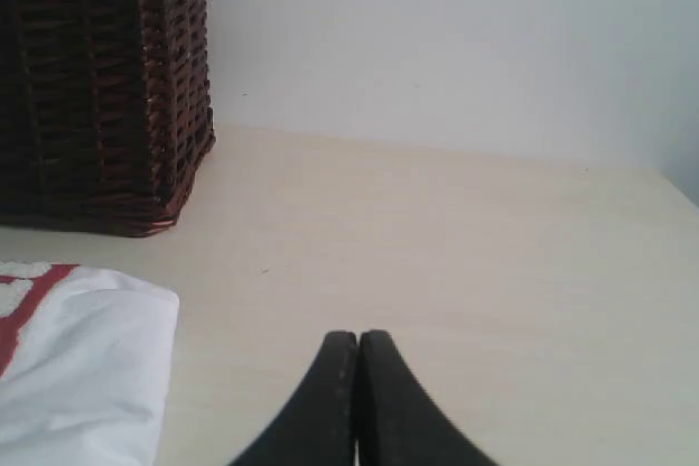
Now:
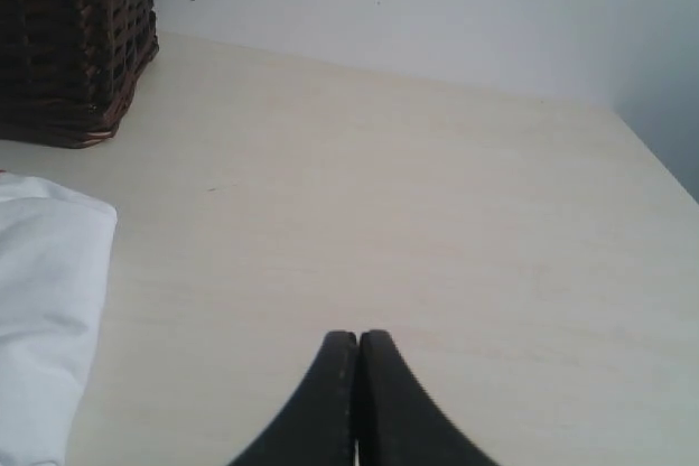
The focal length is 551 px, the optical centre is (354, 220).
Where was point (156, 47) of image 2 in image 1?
[213, 139]
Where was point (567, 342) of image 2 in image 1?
[627, 420]
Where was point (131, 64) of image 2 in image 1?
[191, 157]
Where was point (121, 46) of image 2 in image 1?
[183, 143]
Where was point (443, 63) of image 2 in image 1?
[482, 136]
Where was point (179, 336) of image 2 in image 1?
[236, 420]
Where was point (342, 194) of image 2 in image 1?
[388, 271]
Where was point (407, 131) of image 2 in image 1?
[450, 205]
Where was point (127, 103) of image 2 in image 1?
[187, 193]
